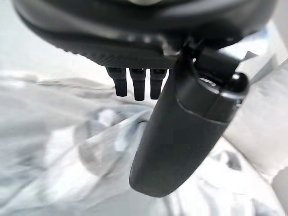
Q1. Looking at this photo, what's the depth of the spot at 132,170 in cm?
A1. 10.5 cm

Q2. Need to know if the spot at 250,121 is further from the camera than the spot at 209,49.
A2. yep

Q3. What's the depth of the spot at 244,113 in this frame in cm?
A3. 46.5 cm

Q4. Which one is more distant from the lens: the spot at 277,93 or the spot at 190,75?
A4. the spot at 277,93

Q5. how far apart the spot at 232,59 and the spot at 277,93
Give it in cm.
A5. 56.3 cm

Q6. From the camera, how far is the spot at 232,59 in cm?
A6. 5.1 cm

